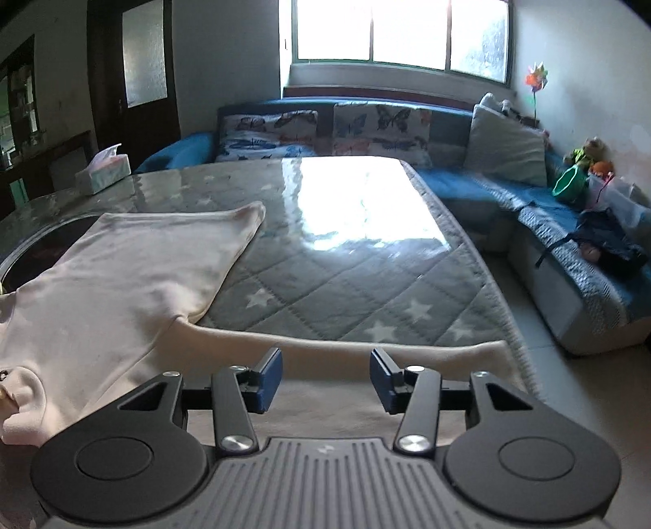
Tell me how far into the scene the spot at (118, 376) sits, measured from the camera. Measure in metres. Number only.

0.165

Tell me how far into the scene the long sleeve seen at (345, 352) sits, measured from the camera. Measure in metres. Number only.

0.186

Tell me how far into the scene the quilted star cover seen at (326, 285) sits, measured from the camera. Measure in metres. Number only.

0.261

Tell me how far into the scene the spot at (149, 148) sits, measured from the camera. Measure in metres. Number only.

2.031

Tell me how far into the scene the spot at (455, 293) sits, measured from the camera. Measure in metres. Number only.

0.250

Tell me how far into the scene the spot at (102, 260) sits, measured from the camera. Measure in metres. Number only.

0.291

